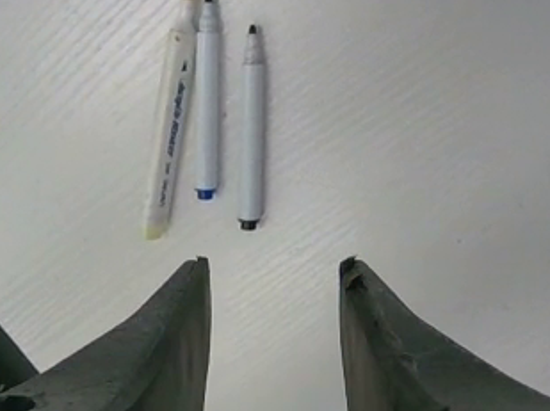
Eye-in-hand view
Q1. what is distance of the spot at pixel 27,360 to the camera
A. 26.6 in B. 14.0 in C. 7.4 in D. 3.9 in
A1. B

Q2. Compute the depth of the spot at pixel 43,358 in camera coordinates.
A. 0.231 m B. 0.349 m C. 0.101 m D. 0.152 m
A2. B

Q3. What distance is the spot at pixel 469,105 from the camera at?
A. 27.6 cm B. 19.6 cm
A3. A

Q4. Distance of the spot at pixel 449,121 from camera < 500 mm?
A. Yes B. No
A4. A

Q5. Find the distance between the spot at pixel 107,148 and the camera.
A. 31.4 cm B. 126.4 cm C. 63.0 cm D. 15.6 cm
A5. A

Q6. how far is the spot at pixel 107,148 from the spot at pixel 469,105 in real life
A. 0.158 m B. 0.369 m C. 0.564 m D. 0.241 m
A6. A

